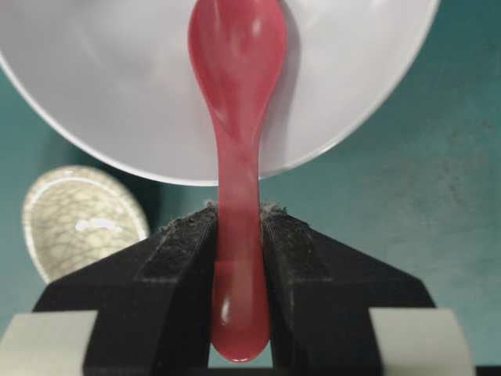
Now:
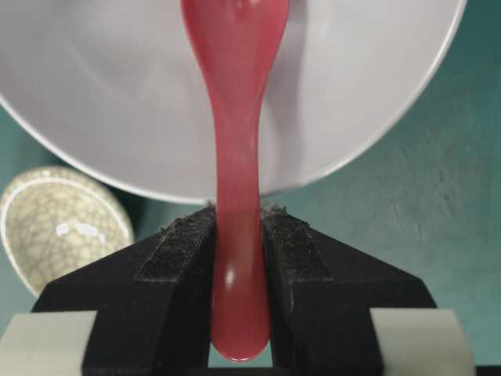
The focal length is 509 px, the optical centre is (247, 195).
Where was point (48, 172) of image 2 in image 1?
[69, 172]
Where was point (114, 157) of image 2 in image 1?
[127, 145]
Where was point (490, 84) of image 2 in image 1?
[487, 73]
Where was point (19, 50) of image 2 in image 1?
[41, 50]
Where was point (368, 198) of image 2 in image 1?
[375, 191]
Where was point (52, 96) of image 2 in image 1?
[71, 91]
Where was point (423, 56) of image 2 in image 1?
[410, 36]
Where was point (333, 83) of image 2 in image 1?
[331, 71]
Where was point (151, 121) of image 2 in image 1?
[162, 115]
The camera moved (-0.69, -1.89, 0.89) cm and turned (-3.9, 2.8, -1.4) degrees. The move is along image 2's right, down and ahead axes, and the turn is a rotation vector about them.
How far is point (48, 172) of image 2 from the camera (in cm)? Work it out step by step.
In image 1: (69, 172)
Lens distortion: small
With the camera's turn undone = (69, 172) rotated by (3.9, -2.8, 1.4) degrees = (41, 132)
Parallax in y = 132 − 172 = -40 px
Pixels from centre = 132 − 195 = -63 px
Depth = (focal length × move down − pixels from centre × move ahead) / parallax = (509 × (-1.89) − (-63) × 0.89) / (-40) = (-962.01 − (-56.07)) / (-40) = -905.94 / (-40) = 22.6 cm
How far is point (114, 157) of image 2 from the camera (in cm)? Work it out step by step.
In image 1: (127, 145)
Lens distortion: small
With the camera's turn undone = (127, 145) rotated by (3.9, -2.8, 1.4) degrees = (101, 106)
Parallax in y = 106 − 157 = -51 px
Pixels from centre = 106 − 195 = -89 px
Depth = (focal length × move down − pixels from centre × move ahead) / parallax = (509 × (-1.89) − (-89) × 0.89) / (-51) = (-962.01 − (-79.21)) / (-51) = -882.8 / (-51) = 17.3 cm
